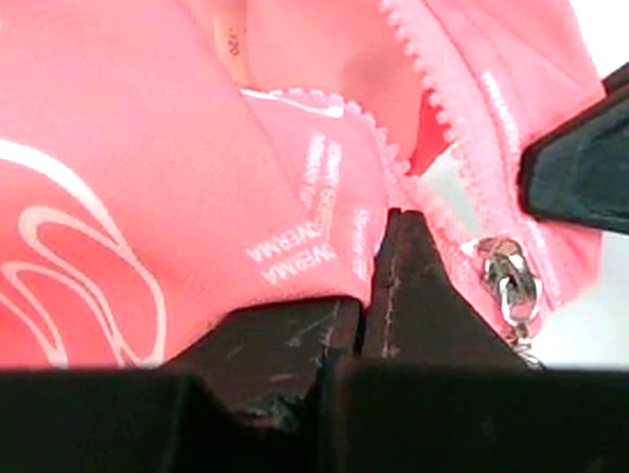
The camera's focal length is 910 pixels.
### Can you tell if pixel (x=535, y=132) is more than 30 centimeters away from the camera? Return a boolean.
false

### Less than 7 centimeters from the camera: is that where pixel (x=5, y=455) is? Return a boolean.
true

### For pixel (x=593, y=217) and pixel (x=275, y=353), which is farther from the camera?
pixel (x=593, y=217)

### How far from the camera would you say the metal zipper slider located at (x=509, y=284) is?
15.4 centimeters

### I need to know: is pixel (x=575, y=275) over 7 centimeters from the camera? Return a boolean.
true

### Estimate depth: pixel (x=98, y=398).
3.7 centimeters

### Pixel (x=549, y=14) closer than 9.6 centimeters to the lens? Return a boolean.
false

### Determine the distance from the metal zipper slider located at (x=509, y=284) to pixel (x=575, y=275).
1.8 centimeters

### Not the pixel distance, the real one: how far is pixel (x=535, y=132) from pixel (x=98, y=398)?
13.5 centimeters

